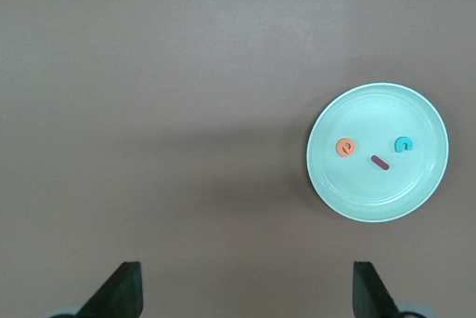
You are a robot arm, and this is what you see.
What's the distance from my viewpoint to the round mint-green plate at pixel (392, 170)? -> 0.517 m
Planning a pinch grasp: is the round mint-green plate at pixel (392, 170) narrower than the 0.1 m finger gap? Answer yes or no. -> no
